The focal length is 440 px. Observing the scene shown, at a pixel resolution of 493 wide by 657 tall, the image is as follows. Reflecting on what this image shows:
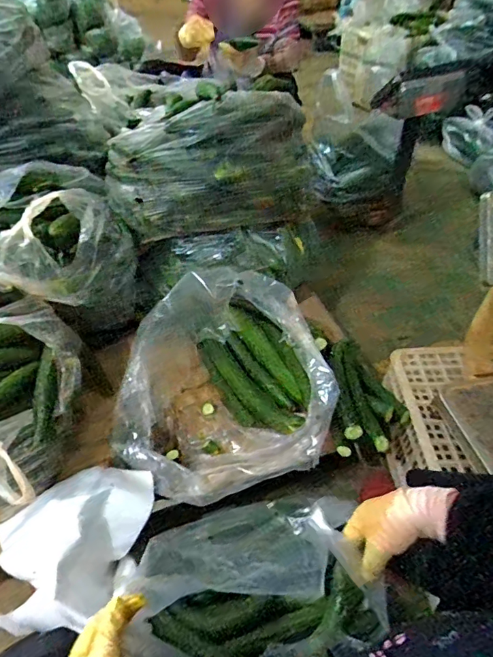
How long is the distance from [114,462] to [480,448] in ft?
2.207

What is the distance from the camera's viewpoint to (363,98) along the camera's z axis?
96.84 inches

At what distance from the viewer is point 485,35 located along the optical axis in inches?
76.32

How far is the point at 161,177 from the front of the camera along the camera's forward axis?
36.93 inches

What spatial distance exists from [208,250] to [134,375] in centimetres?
33.1

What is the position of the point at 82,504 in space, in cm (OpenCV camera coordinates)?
(-27.6, 29.7, 72.3)

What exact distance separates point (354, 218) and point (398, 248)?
0.596 feet

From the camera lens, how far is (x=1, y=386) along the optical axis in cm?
68.1

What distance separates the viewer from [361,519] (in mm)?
507

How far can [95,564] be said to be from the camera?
0.732 m

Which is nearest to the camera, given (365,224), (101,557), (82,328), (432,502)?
(432,502)

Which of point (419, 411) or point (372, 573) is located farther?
point (419, 411)

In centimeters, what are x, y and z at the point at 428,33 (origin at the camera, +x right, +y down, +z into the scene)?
(86.3, -139.3, 221.0)

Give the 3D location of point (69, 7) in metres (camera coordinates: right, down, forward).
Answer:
(-0.878, -1.581, 2.288)

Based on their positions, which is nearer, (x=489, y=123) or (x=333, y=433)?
(x=333, y=433)

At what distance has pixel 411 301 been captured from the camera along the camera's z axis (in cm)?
148.1

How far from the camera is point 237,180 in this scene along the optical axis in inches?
39.04

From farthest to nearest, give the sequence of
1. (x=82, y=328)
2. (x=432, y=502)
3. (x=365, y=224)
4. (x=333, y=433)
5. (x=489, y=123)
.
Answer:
1. (x=489, y=123)
2. (x=365, y=224)
3. (x=82, y=328)
4. (x=333, y=433)
5. (x=432, y=502)

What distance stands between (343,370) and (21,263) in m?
0.630

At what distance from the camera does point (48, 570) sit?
0.659 meters

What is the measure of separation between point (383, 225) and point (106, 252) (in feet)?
3.164

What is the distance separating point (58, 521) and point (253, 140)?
0.828m
